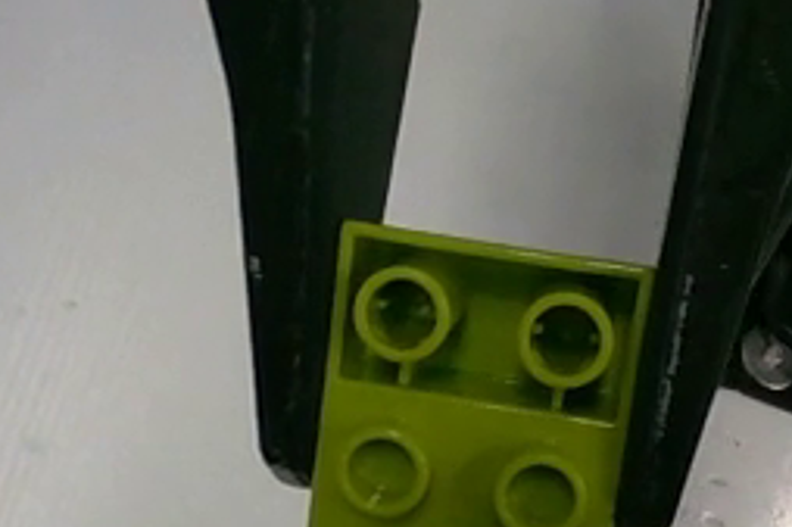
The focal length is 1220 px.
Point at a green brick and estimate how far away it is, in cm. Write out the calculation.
Pixel: (478, 394)
Edge pixels: (321, 440), (616, 486)
Size in pixels = sqrt((616 - 321)**2 + (486 - 440)**2) = 299 px
Real size ~ 3.0 cm
Depth = focal length * real size / size in pixels = 1220 * 3.0 / 299 = 12.2 cm
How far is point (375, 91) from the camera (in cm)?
12.9
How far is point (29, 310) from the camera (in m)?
0.410
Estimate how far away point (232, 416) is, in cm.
42.6
